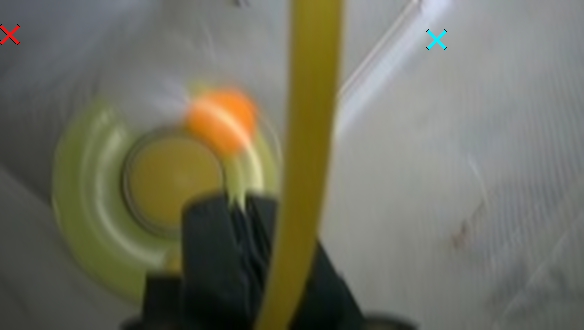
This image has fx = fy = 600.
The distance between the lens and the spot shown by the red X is 24 centimetres.
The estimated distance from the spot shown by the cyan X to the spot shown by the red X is 18 centimetres.
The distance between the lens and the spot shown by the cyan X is 27 centimetres.
